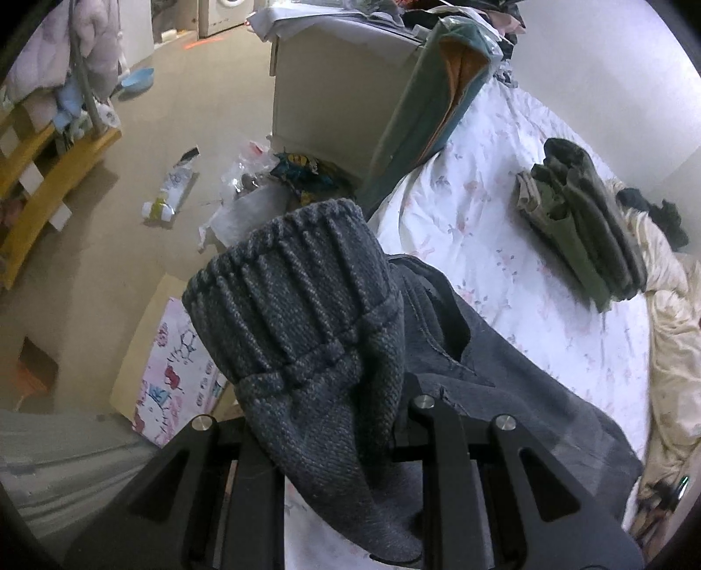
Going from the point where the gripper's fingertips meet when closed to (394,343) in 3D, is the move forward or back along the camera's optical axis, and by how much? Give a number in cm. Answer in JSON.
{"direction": "back", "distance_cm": 5.5}

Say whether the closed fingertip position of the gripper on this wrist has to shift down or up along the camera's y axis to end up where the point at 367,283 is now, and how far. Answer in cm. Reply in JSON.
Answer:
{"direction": "up", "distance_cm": 3.4}

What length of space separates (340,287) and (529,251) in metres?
0.415

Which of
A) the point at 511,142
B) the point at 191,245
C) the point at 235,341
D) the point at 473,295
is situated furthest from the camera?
the point at 191,245

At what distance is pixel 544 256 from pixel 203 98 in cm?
145.2

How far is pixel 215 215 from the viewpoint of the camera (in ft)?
2.317

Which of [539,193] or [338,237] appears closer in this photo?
[338,237]

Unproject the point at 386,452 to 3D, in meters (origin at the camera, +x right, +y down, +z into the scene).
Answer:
(0.010, 0.051, 0.069)

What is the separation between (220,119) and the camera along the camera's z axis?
0.897m

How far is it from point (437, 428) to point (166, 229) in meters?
0.889

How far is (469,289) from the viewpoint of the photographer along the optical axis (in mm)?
303

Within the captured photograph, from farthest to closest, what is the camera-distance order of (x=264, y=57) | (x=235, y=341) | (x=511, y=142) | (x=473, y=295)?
(x=264, y=57) > (x=511, y=142) > (x=473, y=295) > (x=235, y=341)

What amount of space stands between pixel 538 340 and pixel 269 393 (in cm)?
38.6

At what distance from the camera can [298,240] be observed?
7.2 cm

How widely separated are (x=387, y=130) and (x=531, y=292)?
337mm

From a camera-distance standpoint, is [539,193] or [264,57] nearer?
[539,193]

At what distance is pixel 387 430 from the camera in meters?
0.070

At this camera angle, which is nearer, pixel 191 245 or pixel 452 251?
pixel 452 251

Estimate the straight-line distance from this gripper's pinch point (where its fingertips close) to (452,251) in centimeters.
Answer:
23.1

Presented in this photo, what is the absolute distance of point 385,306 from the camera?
0.250 feet

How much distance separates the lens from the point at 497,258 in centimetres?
33.7

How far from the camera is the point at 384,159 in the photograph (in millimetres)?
417

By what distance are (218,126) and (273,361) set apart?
3.837 ft

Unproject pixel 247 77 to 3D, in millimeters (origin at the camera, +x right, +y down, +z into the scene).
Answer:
(-552, -1073, 1047)

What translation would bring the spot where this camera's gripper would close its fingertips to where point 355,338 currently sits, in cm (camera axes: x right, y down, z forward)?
(0.1, -1.9, -5.9)

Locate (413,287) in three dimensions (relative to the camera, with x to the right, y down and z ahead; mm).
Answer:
(51, 5, 218)

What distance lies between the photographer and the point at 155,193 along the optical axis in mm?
716
